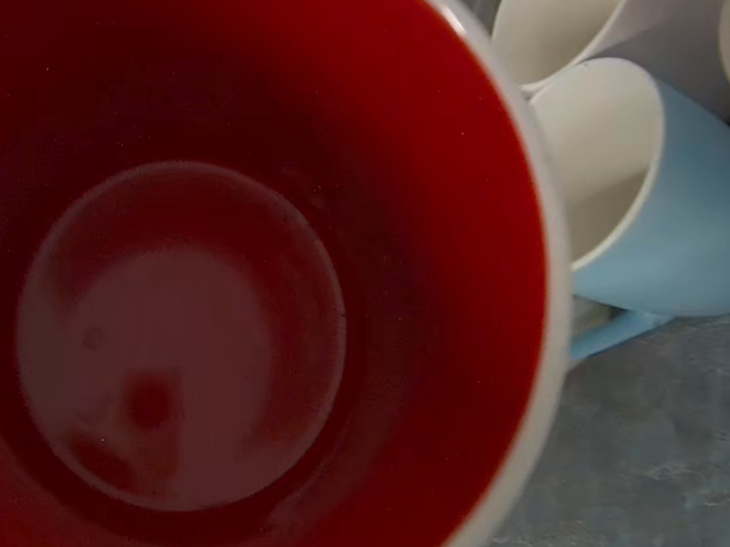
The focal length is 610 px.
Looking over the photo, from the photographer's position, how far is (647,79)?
227 millimetres

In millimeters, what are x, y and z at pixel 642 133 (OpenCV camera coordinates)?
(108, -52, 262)

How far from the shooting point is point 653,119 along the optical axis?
8.70 inches

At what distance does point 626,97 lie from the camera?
0.802 feet

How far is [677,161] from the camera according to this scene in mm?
219

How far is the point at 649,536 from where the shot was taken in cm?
29.3

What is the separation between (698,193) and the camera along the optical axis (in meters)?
0.227

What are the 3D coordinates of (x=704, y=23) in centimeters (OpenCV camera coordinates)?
(13.4, -9.4, 26.9)

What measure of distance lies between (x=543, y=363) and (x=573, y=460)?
0.977 feet

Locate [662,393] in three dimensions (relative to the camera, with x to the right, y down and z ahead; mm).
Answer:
(135, 53, 307)

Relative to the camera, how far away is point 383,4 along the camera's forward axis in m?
0.071

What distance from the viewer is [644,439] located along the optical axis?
308 mm

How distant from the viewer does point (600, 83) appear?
25.0cm
